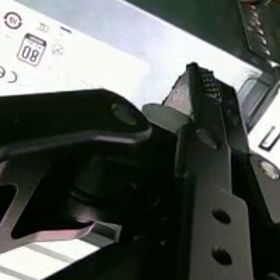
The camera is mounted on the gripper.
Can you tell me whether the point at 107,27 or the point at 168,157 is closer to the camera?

the point at 168,157

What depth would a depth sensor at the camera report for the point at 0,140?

9.1 centimetres

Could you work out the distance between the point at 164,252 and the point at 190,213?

0.8 centimetres

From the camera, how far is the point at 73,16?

20.4 centimetres

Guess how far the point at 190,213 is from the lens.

8.9 centimetres

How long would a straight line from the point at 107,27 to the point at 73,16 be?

1.3 centimetres

